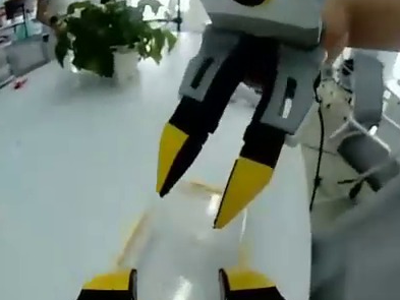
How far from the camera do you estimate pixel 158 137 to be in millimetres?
421

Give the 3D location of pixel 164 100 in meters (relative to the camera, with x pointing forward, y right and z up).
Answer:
(0.556, -0.092, 0.133)

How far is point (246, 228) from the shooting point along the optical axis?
281 millimetres

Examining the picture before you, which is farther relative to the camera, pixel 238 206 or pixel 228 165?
pixel 228 165

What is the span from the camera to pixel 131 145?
39.4 cm

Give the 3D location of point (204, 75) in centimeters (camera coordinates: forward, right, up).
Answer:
(14.9, 0.4, 5.4)

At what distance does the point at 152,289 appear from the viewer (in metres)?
0.200

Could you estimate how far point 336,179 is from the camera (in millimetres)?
1488

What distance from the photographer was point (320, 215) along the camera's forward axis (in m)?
1.208

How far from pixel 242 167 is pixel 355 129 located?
3.513ft

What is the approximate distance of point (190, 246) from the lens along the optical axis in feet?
0.823

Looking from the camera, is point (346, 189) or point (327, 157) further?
point (327, 157)

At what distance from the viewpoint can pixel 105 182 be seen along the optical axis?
0.315m

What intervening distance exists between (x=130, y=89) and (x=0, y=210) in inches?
18.93

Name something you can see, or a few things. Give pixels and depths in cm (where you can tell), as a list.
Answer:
- clear plastic container (179, 275)
- potted plant (111, 31): 49.1 cm
- white table (1, 187): 26.6 cm

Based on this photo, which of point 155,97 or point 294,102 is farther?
point 155,97

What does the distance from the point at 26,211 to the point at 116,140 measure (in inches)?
8.74

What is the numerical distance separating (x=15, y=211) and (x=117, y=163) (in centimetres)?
19.8
